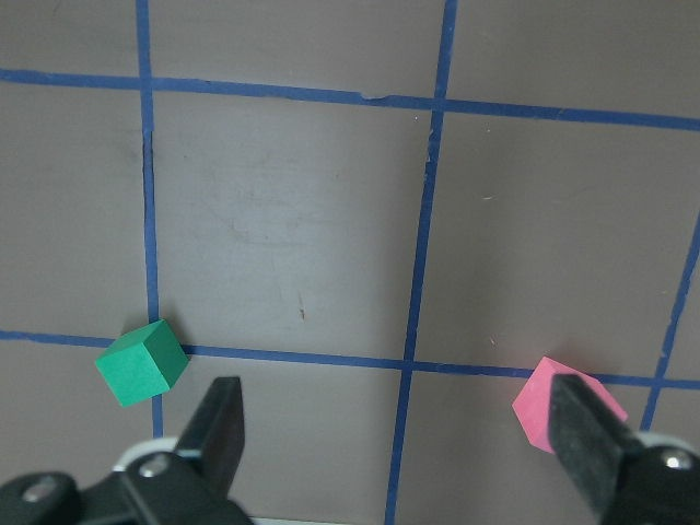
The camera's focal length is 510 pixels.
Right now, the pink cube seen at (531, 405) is 344 millimetres from the gripper tips.
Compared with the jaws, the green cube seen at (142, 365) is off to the left.
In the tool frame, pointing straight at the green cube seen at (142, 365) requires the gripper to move down.
